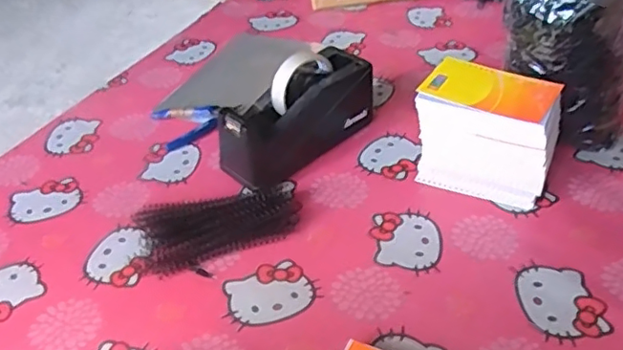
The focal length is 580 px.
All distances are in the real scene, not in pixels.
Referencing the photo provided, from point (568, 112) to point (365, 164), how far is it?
0.783ft

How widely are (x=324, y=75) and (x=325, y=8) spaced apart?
0.424m

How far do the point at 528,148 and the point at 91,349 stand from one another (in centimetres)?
46.2

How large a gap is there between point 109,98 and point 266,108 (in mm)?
316

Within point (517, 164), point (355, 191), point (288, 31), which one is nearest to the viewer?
point (517, 164)

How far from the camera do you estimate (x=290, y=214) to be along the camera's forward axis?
2.083 feet

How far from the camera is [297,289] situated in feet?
1.885

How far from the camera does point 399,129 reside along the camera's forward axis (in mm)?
772

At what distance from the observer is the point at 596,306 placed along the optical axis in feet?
1.753

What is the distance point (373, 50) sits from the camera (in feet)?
3.130

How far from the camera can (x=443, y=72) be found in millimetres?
641

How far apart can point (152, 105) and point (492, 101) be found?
49.9cm

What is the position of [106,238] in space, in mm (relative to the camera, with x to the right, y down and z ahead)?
(-227, 70, 645)

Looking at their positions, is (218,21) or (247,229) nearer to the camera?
(247,229)

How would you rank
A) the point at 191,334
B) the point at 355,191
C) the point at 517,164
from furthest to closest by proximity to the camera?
the point at 355,191 > the point at 517,164 > the point at 191,334

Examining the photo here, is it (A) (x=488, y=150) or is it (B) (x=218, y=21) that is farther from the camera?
(B) (x=218, y=21)

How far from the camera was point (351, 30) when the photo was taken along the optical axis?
102.4cm

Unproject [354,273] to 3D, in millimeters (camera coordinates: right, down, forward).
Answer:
(43, 100, 589)

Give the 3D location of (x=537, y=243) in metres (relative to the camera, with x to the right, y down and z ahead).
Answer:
(0.233, 0.070, 0.601)

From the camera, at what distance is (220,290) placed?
0.582m

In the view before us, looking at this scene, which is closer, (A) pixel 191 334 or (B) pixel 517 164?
(A) pixel 191 334

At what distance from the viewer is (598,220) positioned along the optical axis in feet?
2.043

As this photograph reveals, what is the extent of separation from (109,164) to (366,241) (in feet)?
1.192
